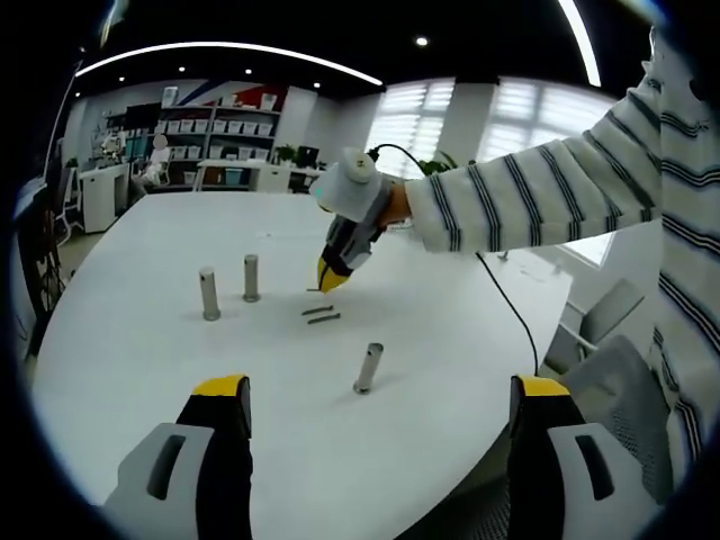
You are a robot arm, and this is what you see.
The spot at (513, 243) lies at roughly 24.1 centimeters from the camera.
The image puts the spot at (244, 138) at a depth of 375.1 centimeters.
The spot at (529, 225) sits 21.9 centimeters from the camera.
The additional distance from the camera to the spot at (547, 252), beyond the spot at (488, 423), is 167.8 centimeters.
